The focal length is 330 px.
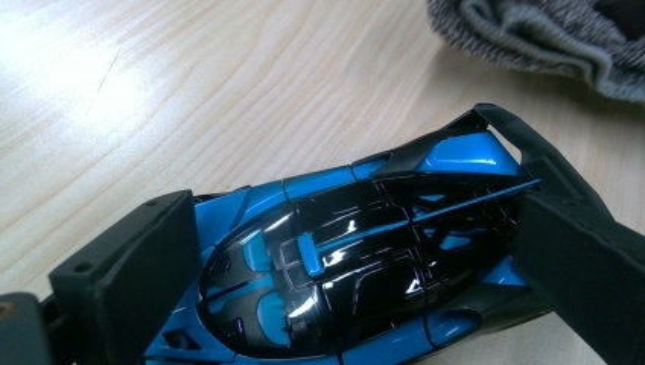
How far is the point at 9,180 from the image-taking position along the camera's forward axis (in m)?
0.132

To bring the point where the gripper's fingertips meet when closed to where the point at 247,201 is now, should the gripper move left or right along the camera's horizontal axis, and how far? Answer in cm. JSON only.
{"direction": "left", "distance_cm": 3.3}

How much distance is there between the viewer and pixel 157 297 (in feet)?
0.226

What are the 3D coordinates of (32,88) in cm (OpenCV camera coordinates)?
(-14.0, -4.5, 15.8)

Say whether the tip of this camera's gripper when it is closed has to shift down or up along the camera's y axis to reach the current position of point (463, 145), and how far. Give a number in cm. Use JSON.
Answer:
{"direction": "up", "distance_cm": 2.0}

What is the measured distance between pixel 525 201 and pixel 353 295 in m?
0.048

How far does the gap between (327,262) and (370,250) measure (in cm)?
1.2

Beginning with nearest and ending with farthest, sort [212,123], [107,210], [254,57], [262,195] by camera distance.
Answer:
1. [262,195]
2. [107,210]
3. [212,123]
4. [254,57]

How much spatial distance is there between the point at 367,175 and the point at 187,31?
0.475 feet

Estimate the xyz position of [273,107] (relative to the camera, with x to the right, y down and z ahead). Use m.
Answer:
(-0.024, -0.036, 0.159)

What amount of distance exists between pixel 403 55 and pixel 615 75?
0.094m

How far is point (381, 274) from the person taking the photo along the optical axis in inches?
3.34

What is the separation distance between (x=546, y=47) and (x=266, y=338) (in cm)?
15.5

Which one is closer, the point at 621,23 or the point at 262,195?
the point at 262,195

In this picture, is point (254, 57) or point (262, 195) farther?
point (254, 57)

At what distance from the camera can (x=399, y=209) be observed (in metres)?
0.094

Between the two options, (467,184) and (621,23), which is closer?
(467,184)

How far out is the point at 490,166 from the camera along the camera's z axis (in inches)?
4.36

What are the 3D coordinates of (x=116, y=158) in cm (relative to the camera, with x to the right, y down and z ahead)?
(-8.8, -1.0, 14.0)

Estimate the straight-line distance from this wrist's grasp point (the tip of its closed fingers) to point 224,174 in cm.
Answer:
5.7

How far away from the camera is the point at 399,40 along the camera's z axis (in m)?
0.190

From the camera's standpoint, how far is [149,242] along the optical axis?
0.067 meters

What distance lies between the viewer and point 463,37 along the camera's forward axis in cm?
14.4

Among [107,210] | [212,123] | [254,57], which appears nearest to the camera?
[107,210]

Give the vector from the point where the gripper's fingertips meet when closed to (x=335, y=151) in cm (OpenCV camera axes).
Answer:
(-0.4, -2.1, 3.3)

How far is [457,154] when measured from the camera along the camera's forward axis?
0.370 feet

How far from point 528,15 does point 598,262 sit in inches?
4.43
